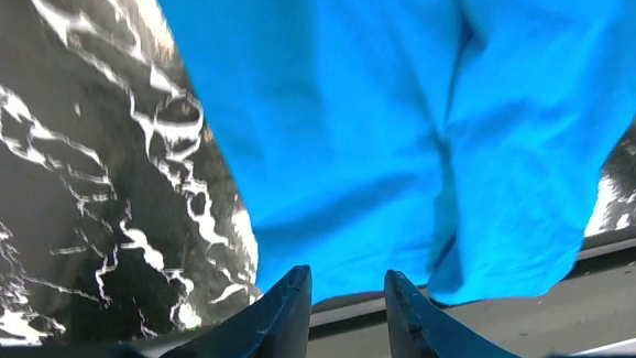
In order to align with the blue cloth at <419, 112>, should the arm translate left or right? Right.
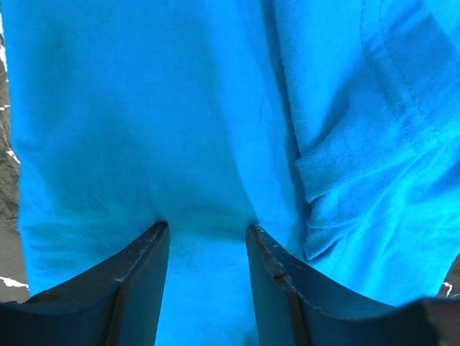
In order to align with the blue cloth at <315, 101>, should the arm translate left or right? Right.
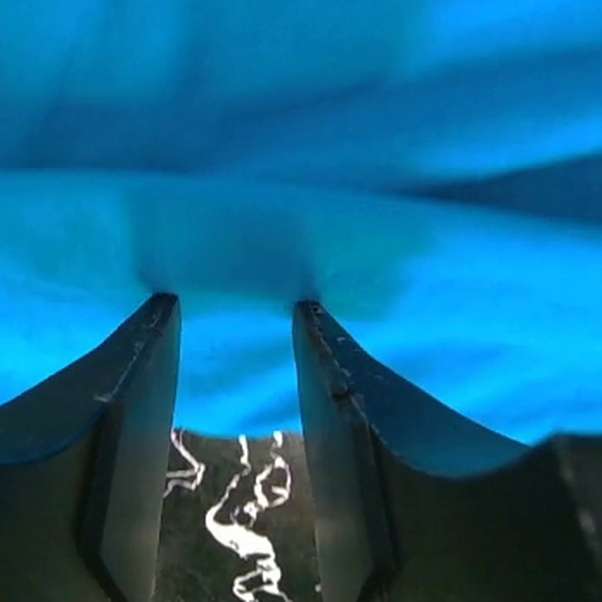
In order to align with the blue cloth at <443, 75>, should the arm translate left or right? Right.
